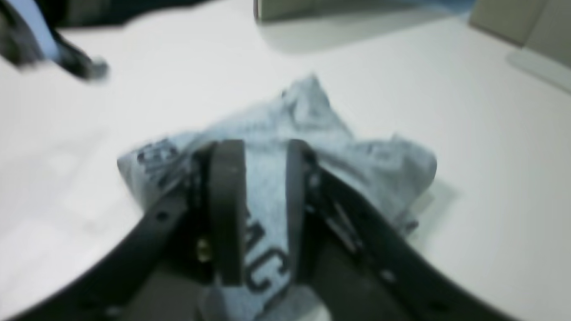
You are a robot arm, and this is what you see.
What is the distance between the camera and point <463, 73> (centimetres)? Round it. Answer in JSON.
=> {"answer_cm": 43}
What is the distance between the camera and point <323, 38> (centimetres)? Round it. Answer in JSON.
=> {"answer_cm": 46}
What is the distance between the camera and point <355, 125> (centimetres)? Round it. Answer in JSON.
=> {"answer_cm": 35}
